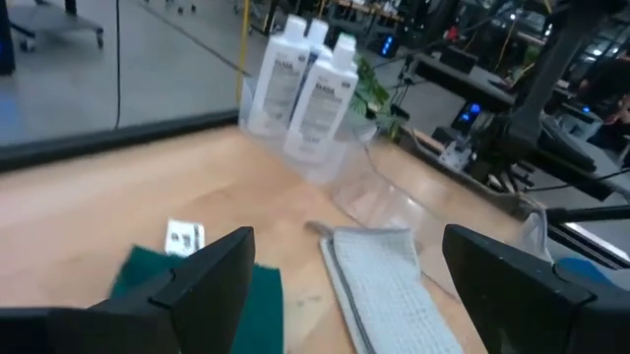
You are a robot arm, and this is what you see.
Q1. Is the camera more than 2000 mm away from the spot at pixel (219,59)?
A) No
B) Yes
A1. B

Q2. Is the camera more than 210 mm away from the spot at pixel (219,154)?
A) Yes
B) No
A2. A

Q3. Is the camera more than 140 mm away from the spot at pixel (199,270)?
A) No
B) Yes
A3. A

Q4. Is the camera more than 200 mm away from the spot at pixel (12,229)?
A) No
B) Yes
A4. B

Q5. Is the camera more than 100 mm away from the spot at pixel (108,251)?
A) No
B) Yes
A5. B

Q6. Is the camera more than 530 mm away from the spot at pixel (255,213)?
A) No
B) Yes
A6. A

